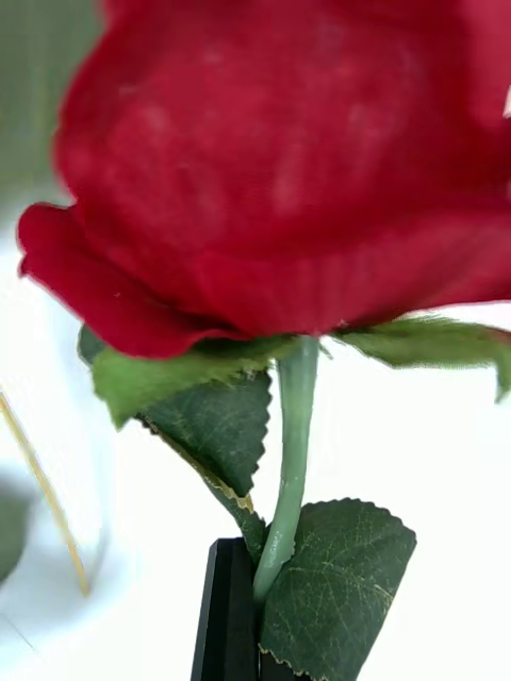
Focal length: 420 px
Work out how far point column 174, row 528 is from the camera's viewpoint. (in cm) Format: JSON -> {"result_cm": 21.0}
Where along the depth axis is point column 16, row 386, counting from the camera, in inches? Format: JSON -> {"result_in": 7.2}
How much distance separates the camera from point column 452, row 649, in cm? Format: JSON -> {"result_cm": 24.5}
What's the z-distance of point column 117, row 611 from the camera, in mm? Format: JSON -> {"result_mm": 227}
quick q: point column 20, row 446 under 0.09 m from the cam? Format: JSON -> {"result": false}
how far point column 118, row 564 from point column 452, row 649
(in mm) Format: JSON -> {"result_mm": 202}
